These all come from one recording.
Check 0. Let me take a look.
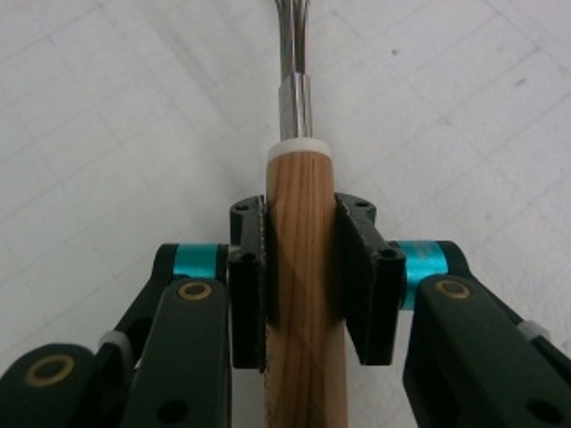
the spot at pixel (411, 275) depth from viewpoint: 0.073 metres
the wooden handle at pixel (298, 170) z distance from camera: 0.086 metres
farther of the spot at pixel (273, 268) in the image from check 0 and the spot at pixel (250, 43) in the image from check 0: the spot at pixel (250, 43) in the image from check 0
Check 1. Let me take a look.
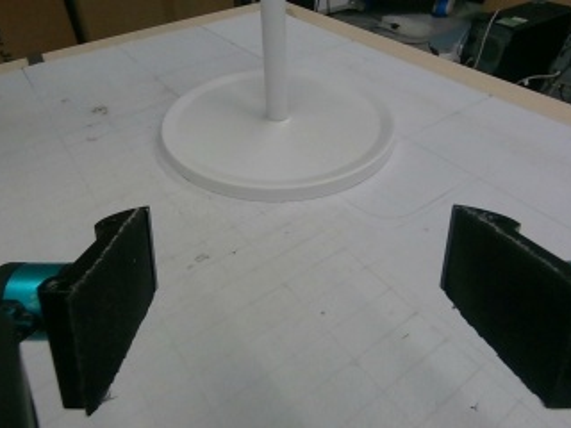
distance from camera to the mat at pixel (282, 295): 0.223 metres
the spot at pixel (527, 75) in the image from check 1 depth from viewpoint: 1.593 metres
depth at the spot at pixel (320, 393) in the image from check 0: 0.074 metres
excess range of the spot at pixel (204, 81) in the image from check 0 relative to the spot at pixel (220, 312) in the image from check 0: 0.080 metres
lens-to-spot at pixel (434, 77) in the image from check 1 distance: 0.435 metres
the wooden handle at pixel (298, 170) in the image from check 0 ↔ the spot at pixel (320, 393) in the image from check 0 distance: 0.045 metres
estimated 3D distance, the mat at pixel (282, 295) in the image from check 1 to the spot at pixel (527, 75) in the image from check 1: 1.772 metres
